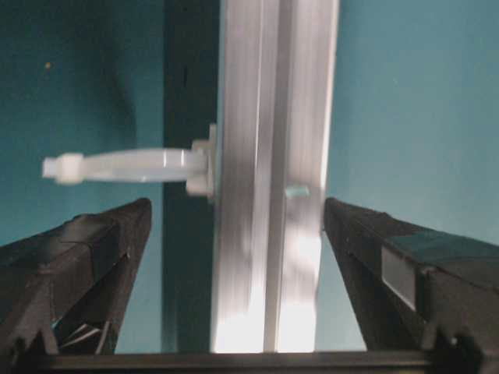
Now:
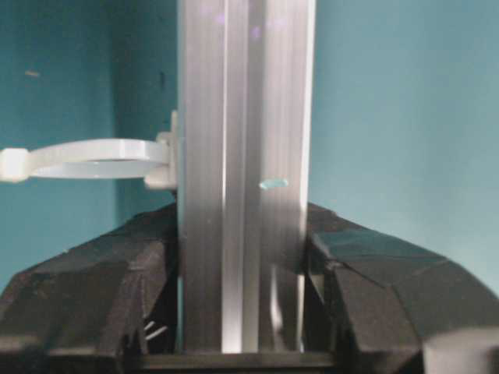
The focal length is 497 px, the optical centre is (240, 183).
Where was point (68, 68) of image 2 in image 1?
[86, 59]
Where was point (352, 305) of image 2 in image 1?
on the gripper
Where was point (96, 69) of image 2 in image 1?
[117, 61]
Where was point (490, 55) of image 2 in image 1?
out of view
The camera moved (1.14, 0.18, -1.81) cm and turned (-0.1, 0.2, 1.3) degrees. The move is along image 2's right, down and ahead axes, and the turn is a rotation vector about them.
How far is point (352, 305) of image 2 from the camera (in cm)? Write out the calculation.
Match in image 1: it moves with the camera, so can't triangulate
Depth ≈ 7.0 cm
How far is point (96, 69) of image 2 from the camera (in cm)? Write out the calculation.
Match in image 1: (117, 61)
Lens distortion: small
Corrected for the turn = (117, 61) rotated by (0.1, -0.2, -1.3) degrees = (112, 63)
Disparity in x = 112 − 96 = 16 px
Pixels from centre = 112 − 240 = -128 px
Depth = (focal length × move right − pixels from centre × move ahead) / disparity = (497 × 1.14 − (-128) × (-1.81)) / 16 = (566.58 − 231.68) / 16 = 334.9 / 16 = 20.9 cm
